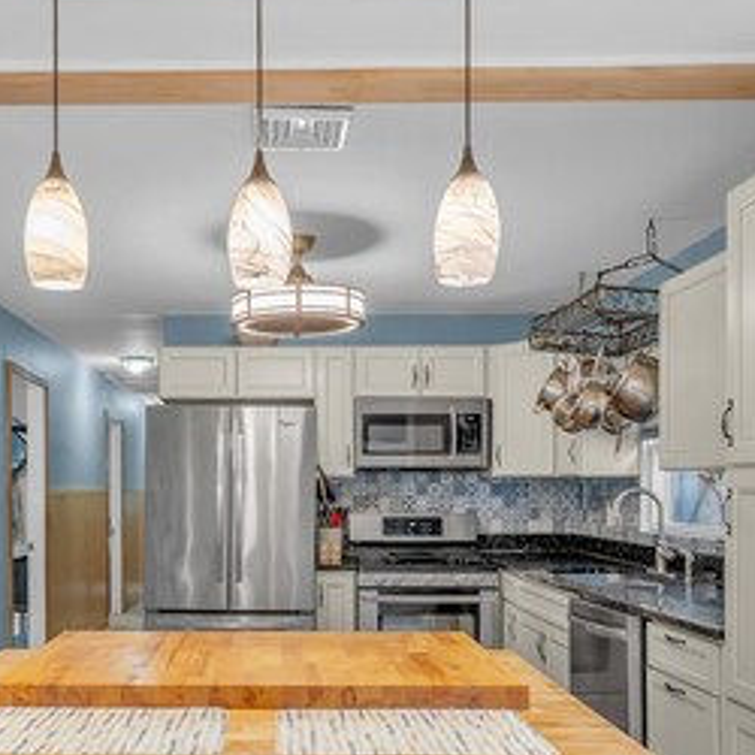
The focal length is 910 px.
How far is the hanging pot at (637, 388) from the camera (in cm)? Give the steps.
Endpoints: (635, 353), (635, 424)
True span ~ 27.1 cm
Span in pixels = 424 - 353 = 71 px
Depth = focal length * true span / span in pixels = 910 * 27.1 / 71 = 347.3 cm
